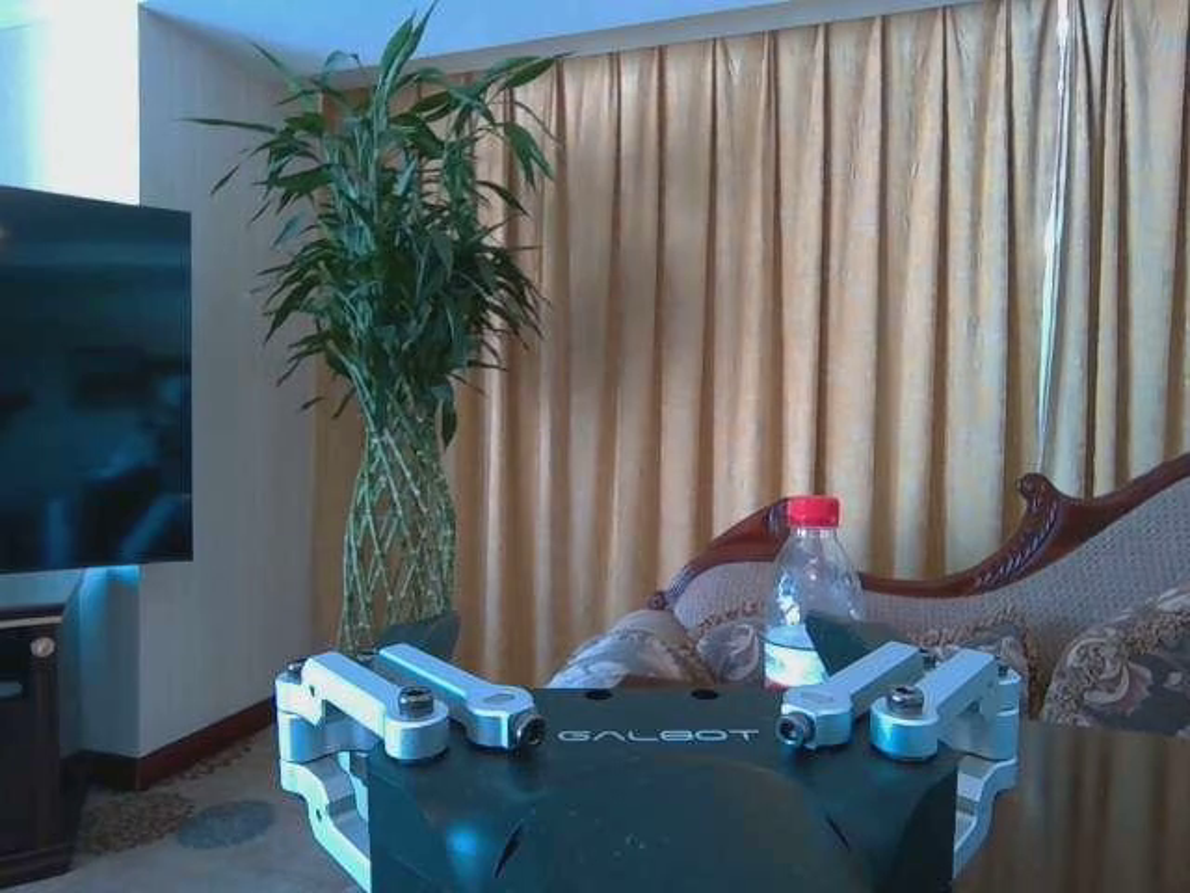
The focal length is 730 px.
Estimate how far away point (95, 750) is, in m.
2.169
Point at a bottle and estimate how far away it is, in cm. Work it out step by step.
Pixel: (815, 577)
Edges: (770, 593), (859, 593)
Apparent size = 859 - 770 = 89 px
True size ~ 5.6 cm
Distance from the camera = focal length * true size / apparent size = 730 * 5.6 / 89 = 45.9 cm
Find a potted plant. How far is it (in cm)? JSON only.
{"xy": [402, 279], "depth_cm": 187.6}
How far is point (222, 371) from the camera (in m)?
2.414
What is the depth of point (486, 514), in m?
2.663
